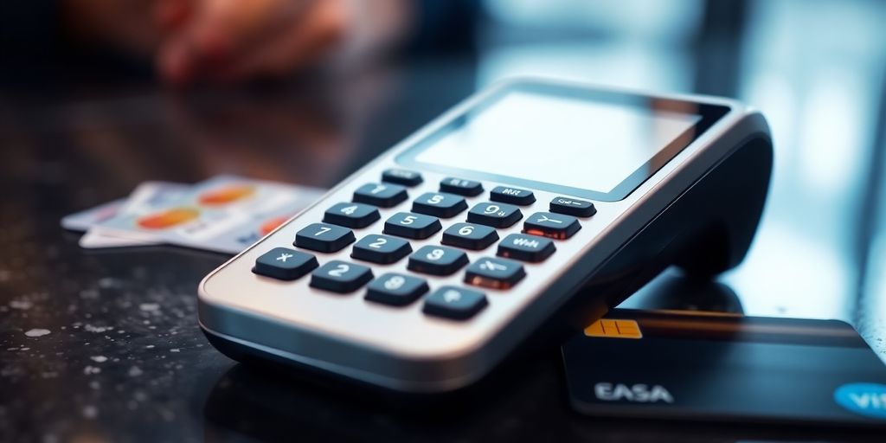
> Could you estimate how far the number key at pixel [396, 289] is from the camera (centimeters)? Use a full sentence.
Seen from the camera, the number key at pixel [396, 289] lies at a depth of 30.5 cm.
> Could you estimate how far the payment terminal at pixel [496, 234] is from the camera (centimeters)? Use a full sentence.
Seen from the camera, the payment terminal at pixel [496, 234] lies at a depth of 33.1 cm.
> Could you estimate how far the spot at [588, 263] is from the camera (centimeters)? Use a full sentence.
Seen from the camera, the spot at [588, 263] lies at a depth of 31.9 cm.
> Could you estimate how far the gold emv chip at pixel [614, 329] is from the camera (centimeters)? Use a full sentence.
Seen from the camera, the gold emv chip at pixel [614, 329] lies at a depth of 33.8 cm.
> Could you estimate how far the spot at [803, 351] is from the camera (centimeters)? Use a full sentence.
Seen from the camera, the spot at [803, 351] lies at a depth of 32.8 cm.
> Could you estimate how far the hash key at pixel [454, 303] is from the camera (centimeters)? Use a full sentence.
Seen from the camera, the hash key at pixel [454, 303] lies at a depth of 29.8 cm.
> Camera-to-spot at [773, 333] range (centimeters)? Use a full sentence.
The distance between the lens and the spot at [773, 333] is 33.7 cm.
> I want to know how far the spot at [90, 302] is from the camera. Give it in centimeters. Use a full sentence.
The range from the camera to the spot at [90, 302] is 36.5 cm.
